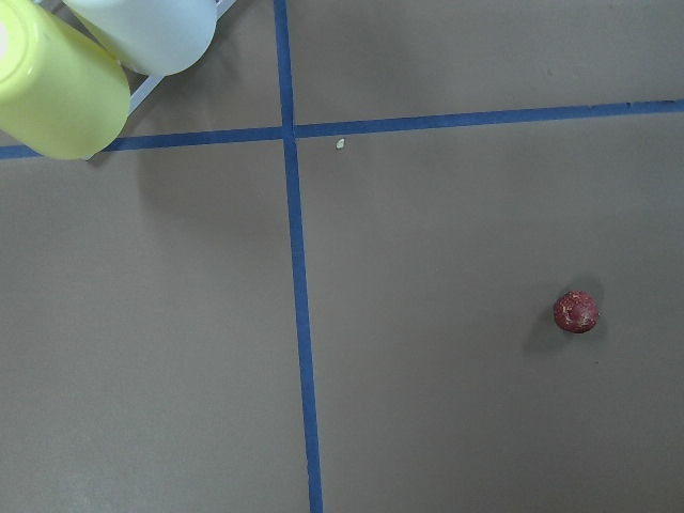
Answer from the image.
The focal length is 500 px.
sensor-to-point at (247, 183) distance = 38.1 cm.
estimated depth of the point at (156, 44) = 27.7 cm.
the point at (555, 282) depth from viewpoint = 38.3 cm.
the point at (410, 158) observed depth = 38.3 cm.
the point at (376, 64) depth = 38.3 cm.
